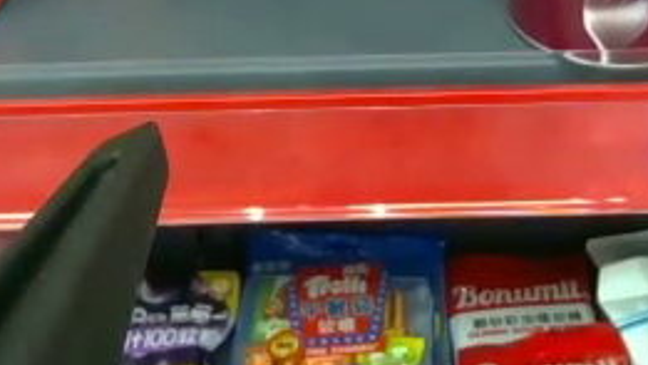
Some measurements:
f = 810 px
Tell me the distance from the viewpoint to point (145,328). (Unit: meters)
0.676 meters
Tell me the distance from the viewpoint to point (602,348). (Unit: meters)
0.586 meters
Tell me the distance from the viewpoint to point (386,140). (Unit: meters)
0.244 meters
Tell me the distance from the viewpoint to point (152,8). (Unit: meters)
0.290 meters
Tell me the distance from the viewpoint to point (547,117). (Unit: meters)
0.236 meters
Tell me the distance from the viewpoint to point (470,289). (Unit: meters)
0.672 meters
